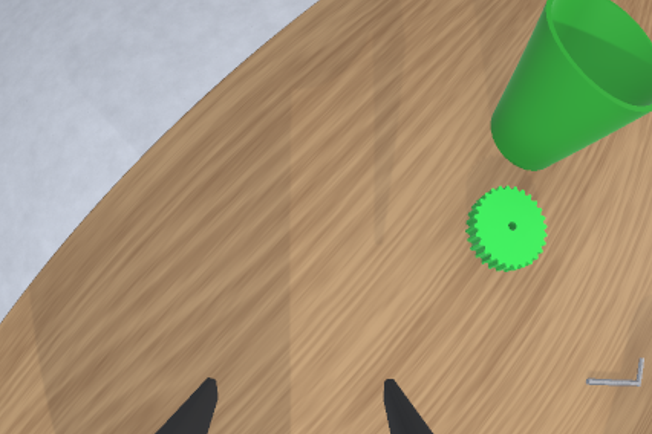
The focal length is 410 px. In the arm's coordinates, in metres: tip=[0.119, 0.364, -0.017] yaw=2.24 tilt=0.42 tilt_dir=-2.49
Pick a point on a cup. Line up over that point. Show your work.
Cup: at (562, 95)
Going straight down, the gripper lands at: (302, 378)
Offset right in the image: about 0.121 m
Offset up in the image: about 0.124 m
Image right, in the arm's axes = (cos(yaw), sin(yaw)) = (cos(2.24), sin(2.24)) = (-0.620, 0.784)
Image up, in the arm's axes = (-sin(yaw), cos(yaw)) = (-0.784, -0.620)
Move = offset right * image right + offset up * image up = 0.121 * (-0.620, 0.784) + 0.124 * (-0.784, -0.620) = (-0.172, 0.018) m
New position = tip + move = (0.119, 0.364) + (-0.172, 0.018) = (-0.053, 0.382) m
Length of the move = sqrt((-0.172)^2 + 0.018^2) = 0.173 m
Lined up already (within 0.02 m)? 0.173 >= 0.02, so no
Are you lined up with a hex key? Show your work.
Hex key: at (619, 381)
Going straight down, the gripper lands at: (302, 378)
Offset right in the image: about 0.204 m
Offset up in the image: about -0.024 m
Image right, in the arm's axes = (cos(yaw), sin(yaw)) = (cos(2.24), sin(2.24)) = (-0.620, 0.784)
Image up, in the arm's axes = (-sin(yaw), cos(yaw)) = (-0.784, -0.620)
Move = offset right * image right + offset up * image up = 0.204 * (-0.620, 0.784) + (-0.024) * (-0.784, -0.620) = (-0.108, 0.175) m
New position = tip + move = (0.119, 0.364) + (-0.108, 0.175) = (0.011, 0.539) m
Length of the move = sqrt((-0.108)^2 + 0.175^2) = 0.206 m
Lined up (within 0.02 m)? 0.206 >= 0.02, so no
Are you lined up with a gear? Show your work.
Gear: at (507, 229)
Going straight down, the gripper lands at: (302, 378)
Offset right in the image: about 0.116 m
Offset up in the image: about 0.077 m
Image right, in the arm's axes = (cos(yaw), sin(yaw)) = (cos(2.24), sin(2.24)) = (-0.620, 0.784)
Image up, in the arm's axes = (-sin(yaw), cos(yaw)) = (-0.784, -0.620)
Move = offset right * image right + offset up * image up = 0.116 * (-0.620, 0.784) + 0.077 * (-0.784, -0.620) = (-0.132, 0.043) m
New position = tip + move = (0.119, 0.364) + (-0.132, 0.043) = (-0.013, 0.407) m
Length of the move = sqrt((-0.132)^2 + 0.043^2) = 0.139 m
Lined up (within 0.02 m)? 0.139 >= 0.02, so no
